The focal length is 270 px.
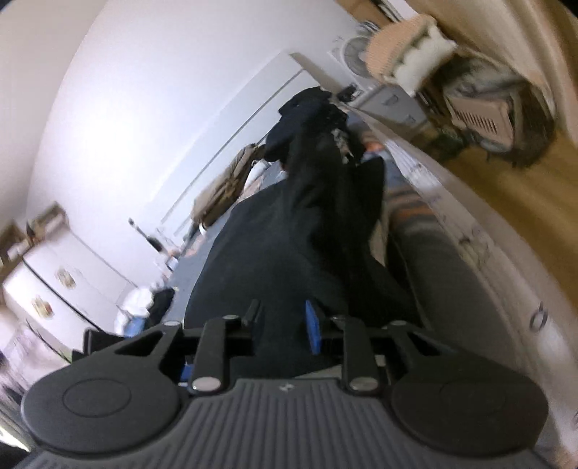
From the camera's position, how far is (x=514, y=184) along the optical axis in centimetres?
65.5

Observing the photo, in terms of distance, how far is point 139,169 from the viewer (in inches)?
77.60

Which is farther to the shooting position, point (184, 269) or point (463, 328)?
point (184, 269)

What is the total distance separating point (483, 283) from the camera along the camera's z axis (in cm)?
21.5

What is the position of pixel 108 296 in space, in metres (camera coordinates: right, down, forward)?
(-1.885, 0.573, 2.342)

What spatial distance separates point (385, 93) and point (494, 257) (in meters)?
1.38

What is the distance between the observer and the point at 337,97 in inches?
60.27

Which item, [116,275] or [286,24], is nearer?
[286,24]

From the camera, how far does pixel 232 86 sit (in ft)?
5.46

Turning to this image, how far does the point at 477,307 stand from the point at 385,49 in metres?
1.19

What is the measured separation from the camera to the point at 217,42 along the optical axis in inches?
58.71

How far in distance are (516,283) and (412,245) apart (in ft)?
0.47

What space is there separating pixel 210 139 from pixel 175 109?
0.42 m

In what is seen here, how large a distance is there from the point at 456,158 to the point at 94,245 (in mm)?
3166

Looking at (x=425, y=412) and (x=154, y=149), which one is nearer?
(x=425, y=412)

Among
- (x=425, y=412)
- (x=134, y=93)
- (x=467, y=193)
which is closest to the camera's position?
(x=425, y=412)

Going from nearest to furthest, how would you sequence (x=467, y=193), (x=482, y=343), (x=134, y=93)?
(x=482, y=343) → (x=467, y=193) → (x=134, y=93)

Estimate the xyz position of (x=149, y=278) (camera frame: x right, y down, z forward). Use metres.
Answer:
(-1.393, 0.364, 2.434)

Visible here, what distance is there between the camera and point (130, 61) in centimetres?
150.2

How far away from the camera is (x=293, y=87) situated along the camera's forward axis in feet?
5.05

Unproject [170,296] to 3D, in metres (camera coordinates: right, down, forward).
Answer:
(-0.598, 0.273, 1.262)

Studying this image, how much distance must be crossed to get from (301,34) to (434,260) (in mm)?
1799

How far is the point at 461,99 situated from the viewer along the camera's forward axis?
0.72 metres
